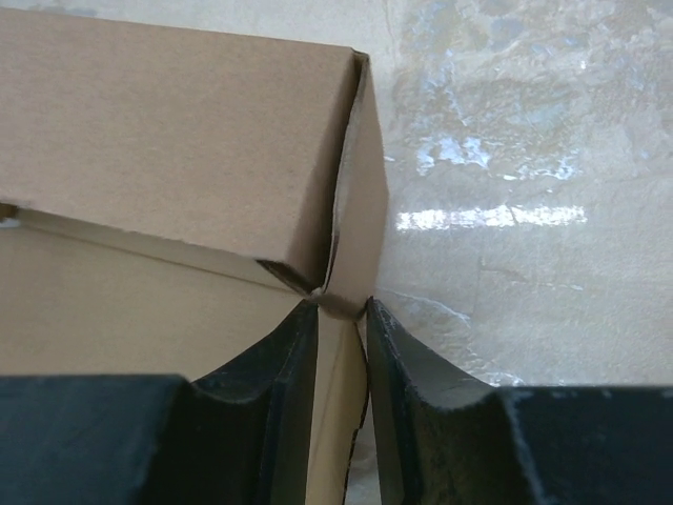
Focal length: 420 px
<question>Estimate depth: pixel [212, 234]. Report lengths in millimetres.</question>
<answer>Depth: 87 millimetres.</answer>
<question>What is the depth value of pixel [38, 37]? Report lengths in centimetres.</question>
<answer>About 10.5 centimetres.</answer>
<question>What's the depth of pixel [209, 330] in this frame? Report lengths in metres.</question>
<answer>It's 0.178 metres away.</answer>
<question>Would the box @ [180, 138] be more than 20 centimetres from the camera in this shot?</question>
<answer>nope</answer>
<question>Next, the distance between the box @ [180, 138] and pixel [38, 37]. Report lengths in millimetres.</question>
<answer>About 54 millimetres, straight-line.</answer>
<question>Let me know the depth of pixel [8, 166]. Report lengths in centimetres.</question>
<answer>The depth is 9.6 centimetres.</answer>
